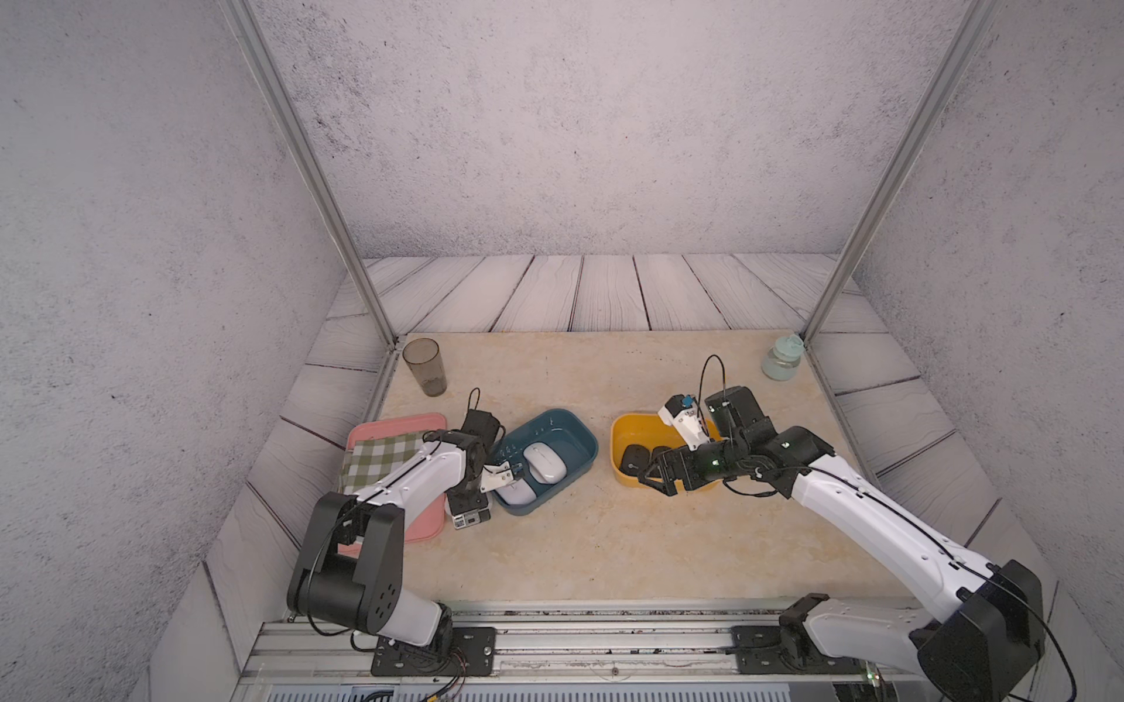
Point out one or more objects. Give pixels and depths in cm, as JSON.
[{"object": "black mouse", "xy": [635, 458], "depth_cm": 96.0}, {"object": "brown translucent cup", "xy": [421, 355], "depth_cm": 102.5}, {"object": "aluminium rail frame", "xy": [622, 653], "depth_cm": 75.5}, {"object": "pale green glass jar", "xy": [779, 364], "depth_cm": 109.1}]
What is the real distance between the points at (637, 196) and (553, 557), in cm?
77.6
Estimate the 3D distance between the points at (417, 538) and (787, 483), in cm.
69.3
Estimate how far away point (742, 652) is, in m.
0.740
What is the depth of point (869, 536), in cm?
47.5
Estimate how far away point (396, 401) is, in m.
1.118
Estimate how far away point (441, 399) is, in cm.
110.9
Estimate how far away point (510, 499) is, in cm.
90.5
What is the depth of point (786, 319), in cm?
124.5
